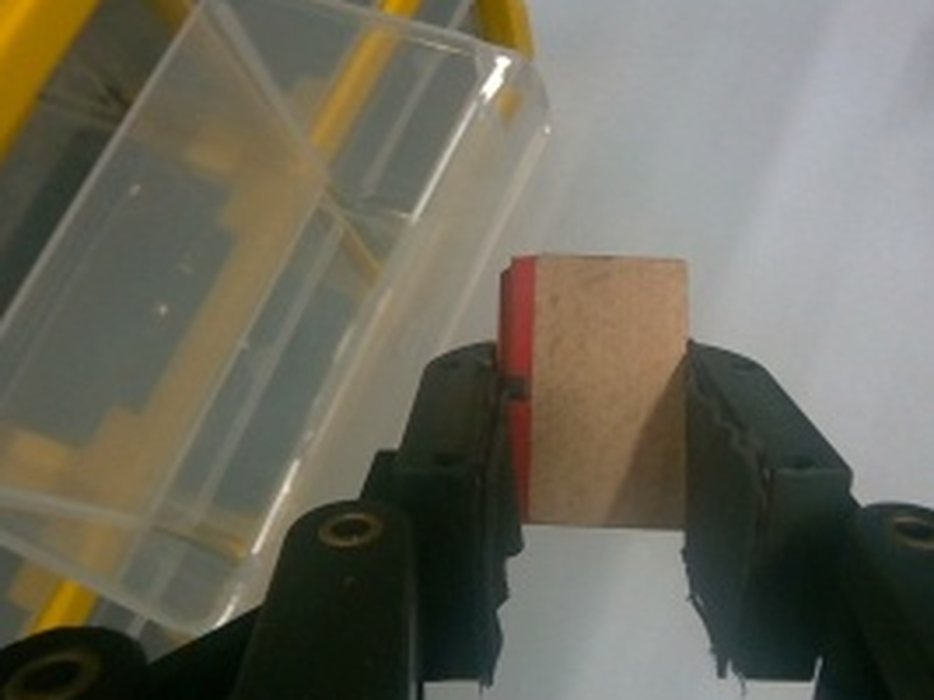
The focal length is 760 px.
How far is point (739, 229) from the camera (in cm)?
33.9
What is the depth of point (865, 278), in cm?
32.4
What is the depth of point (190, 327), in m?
0.19
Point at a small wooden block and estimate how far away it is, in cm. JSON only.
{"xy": [606, 470], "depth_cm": 8.7}
